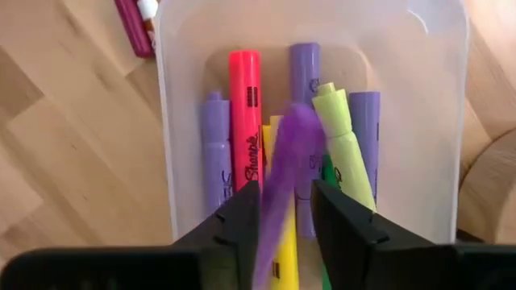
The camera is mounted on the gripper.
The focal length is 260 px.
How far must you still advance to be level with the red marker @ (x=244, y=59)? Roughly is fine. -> 6 cm
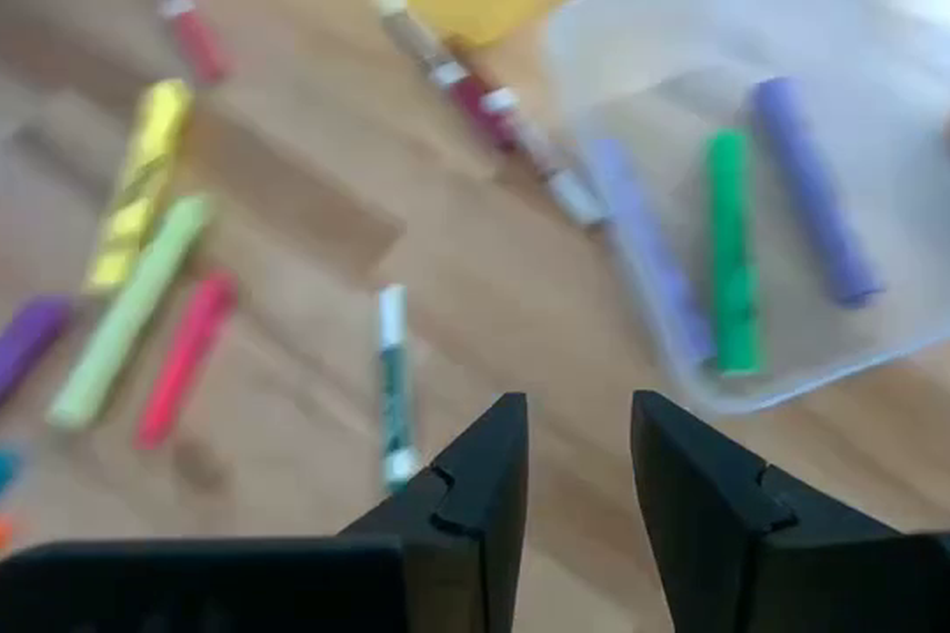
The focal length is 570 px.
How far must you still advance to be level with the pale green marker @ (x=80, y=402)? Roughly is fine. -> 13 cm
